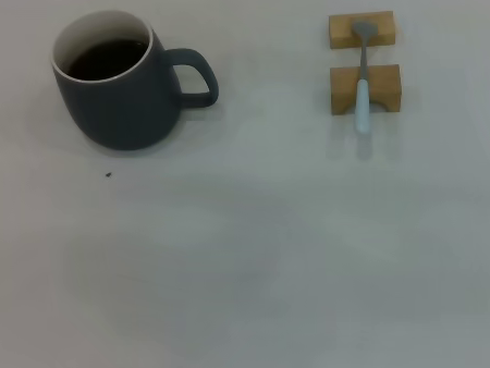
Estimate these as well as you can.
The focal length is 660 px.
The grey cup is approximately 9.5 cm in width.
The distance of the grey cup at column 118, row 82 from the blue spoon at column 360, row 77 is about 19.9 cm.
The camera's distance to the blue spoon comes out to 56.9 cm.
